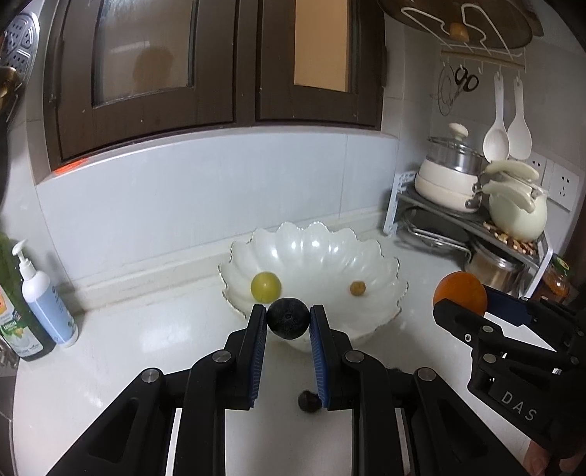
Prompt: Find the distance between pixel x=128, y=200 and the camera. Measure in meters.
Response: Its depth is about 0.306 meters.

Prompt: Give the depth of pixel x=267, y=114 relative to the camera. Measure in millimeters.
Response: Looks like 423 millimeters.

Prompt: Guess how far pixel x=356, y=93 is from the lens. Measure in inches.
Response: Maybe 19.7 inches.

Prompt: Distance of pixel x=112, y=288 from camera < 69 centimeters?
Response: Yes.

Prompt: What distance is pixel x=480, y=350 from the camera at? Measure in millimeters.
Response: Depth: 83 millimeters.

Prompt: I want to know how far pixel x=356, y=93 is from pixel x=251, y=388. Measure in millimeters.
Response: 623 millimeters

